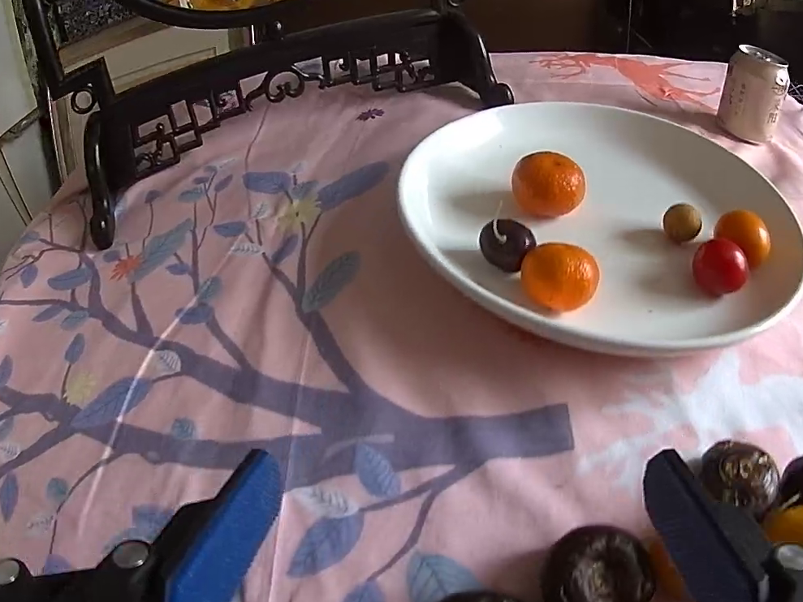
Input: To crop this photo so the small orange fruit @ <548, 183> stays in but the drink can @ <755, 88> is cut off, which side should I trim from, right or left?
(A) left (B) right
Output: B
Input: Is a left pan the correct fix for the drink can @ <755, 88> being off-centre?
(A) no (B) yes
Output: A
